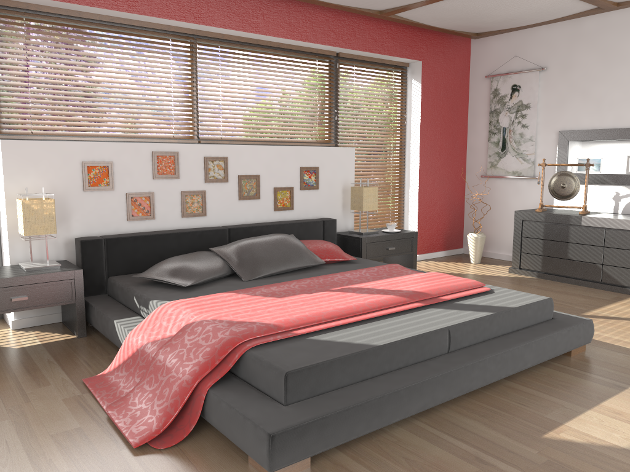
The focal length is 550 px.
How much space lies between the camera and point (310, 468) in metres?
1.93

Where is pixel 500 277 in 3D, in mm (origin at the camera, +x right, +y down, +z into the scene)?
(1728, 387, 5083)

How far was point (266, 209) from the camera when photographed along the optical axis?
15.0ft

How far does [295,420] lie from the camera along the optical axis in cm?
188

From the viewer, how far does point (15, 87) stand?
3.62m

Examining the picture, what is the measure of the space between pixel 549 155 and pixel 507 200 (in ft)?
2.14

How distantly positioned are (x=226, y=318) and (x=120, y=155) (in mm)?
1856

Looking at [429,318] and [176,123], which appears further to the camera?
[176,123]

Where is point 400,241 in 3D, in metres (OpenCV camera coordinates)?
(0.78, 0.05, 4.97)

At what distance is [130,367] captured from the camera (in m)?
2.59

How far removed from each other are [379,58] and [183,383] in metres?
4.26

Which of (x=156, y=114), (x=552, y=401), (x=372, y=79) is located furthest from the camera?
(x=372, y=79)

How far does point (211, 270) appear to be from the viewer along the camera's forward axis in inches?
136

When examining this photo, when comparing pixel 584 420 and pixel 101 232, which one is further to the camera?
pixel 101 232

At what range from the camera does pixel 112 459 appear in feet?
6.50

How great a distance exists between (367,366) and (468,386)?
52cm

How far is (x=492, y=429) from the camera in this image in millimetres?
2207

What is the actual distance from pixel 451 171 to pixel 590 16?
1.98 metres

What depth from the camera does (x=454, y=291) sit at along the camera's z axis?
3.10 m

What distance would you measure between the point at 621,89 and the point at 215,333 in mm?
4421

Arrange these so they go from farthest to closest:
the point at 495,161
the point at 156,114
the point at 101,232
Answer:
1. the point at 495,161
2. the point at 156,114
3. the point at 101,232

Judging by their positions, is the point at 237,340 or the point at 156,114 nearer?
the point at 237,340

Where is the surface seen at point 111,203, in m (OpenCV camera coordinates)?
(-1.42, -0.23, 3.79)
